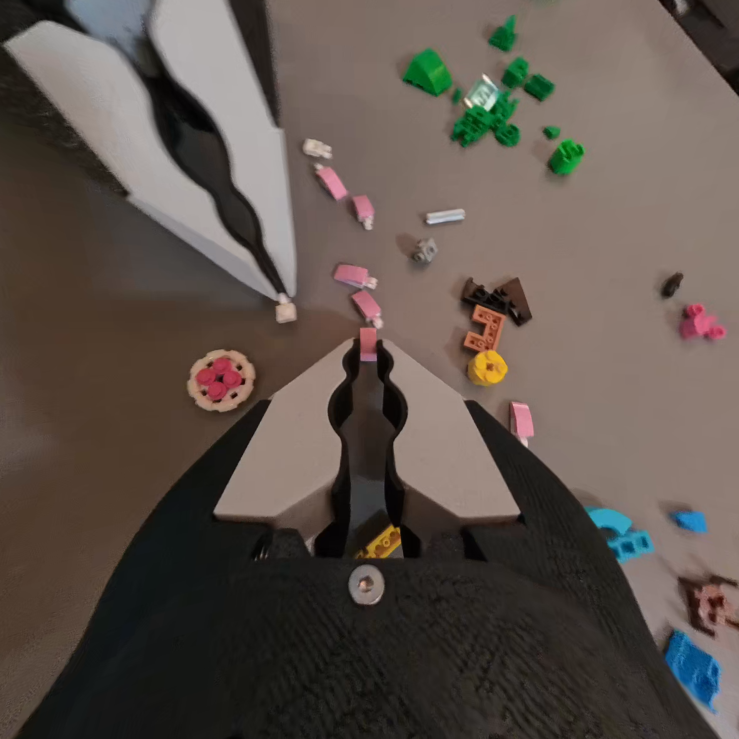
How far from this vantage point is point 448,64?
0.212 metres

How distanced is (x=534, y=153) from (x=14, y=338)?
0.990 feet

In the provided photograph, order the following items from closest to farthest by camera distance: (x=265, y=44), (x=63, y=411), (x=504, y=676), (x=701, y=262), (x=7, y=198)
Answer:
(x=504, y=676), (x=265, y=44), (x=63, y=411), (x=7, y=198), (x=701, y=262)

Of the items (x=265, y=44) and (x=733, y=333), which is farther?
(x=733, y=333)

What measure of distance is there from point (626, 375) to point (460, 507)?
6.15 inches

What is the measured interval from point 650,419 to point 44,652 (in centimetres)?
28.0

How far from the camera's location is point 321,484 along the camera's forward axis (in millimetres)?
71

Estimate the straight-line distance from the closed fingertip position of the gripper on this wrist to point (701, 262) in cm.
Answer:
21.1

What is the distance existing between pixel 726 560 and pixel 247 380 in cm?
23.7

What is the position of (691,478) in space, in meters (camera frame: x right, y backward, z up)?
(0.160, -0.154, -0.054)

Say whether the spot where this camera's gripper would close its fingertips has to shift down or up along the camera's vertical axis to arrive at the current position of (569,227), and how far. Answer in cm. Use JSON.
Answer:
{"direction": "up", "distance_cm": 7.2}

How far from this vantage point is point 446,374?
15.7 cm

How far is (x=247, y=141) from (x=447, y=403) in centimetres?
11.6

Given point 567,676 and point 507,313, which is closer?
point 567,676

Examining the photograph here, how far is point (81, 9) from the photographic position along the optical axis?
97mm

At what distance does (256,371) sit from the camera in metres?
0.149

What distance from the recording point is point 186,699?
0.039m

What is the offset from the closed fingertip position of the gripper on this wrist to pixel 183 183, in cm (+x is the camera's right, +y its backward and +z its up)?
(-6.6, 4.2, 5.3)

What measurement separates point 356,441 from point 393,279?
88 mm

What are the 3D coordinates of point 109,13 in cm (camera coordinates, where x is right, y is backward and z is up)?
(-8.4, -10.1, 11.5)

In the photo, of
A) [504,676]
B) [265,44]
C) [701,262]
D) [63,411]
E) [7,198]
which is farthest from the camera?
[701,262]

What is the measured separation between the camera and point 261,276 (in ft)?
0.448

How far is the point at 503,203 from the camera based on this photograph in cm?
18.7

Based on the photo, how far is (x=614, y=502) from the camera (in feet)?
0.484

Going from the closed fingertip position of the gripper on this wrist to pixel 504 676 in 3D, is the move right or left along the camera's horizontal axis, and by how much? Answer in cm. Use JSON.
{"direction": "right", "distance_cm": 1.8}

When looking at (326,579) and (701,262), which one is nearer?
(326,579)

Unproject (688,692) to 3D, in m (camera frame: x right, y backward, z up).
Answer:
(0.132, -0.128, -0.133)
